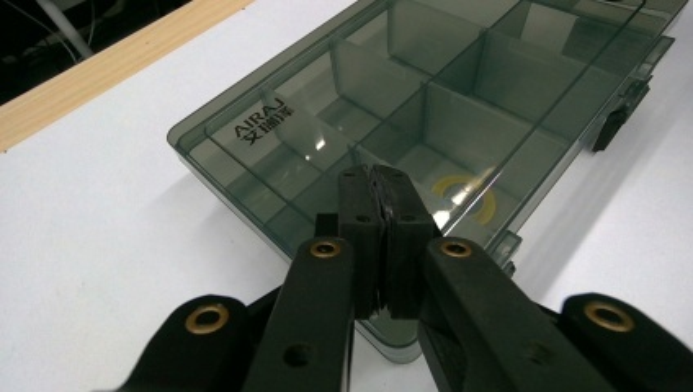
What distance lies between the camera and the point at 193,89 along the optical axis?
9.62 inches

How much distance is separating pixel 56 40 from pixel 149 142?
174.0 cm

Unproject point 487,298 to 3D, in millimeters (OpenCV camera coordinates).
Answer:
(24, 17, 59)

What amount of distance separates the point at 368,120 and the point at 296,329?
0.17 meters

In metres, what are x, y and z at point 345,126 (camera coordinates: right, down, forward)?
(-0.001, -0.040, 0.205)

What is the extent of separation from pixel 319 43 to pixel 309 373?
0.17 meters

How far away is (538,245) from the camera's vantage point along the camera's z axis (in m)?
0.15

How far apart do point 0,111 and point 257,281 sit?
295 mm

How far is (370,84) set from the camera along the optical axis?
19.1 cm

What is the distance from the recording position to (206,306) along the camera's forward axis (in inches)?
2.41

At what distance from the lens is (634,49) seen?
0.17 m

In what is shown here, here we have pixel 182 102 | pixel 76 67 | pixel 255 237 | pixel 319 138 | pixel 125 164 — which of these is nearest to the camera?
pixel 319 138

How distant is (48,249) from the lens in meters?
0.18

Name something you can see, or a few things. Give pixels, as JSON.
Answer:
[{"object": "box", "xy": [458, 90]}, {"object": "yellow ring", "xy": [463, 196]}]

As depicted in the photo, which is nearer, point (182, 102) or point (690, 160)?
point (690, 160)

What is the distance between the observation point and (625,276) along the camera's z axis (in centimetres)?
14.3

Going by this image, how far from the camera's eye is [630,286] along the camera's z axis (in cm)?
14.1

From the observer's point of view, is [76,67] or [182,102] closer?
[182,102]
